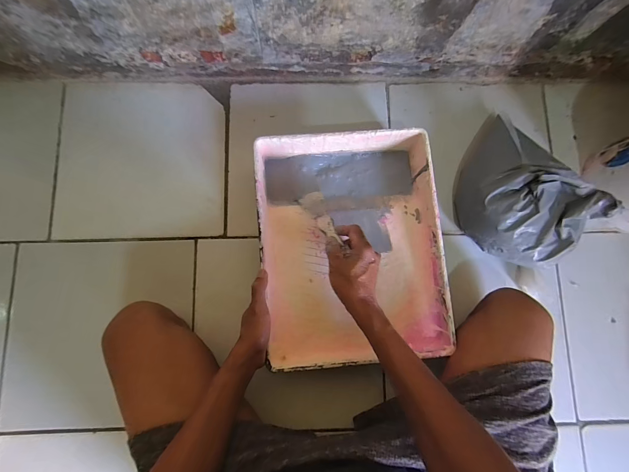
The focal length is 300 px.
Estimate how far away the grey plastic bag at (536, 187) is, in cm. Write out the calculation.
Edge pixels: (485, 120), (623, 221)
Physical size ≈ 27.5 cm
Apparent size = √((623 - 485)² + (221 - 120)²) = 171 px
Depth = focal length × physical size / apparent size = 300 × 27.5 / 171 = 48.2 cm
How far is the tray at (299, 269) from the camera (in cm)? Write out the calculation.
Edge pixels: (358, 131), (357, 364)
Physical size ≈ 37.6 cm
Apparent size = √((358 - 357)² + (364 - 131)²) = 233 px
Depth = focal length × physical size / apparent size = 300 × 37.6 / 233 = 48.4 cm
